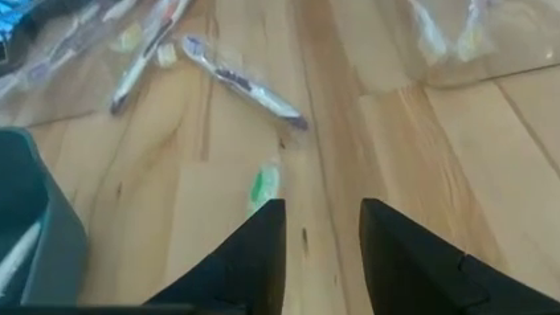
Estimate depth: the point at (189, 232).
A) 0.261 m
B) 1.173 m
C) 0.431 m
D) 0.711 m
A
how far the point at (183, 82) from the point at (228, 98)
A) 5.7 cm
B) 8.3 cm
A
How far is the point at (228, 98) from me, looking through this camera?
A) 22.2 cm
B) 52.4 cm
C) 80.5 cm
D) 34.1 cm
D
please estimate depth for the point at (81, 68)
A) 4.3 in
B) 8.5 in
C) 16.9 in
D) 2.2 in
C
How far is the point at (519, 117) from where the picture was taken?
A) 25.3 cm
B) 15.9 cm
A
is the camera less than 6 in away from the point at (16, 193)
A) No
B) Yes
A
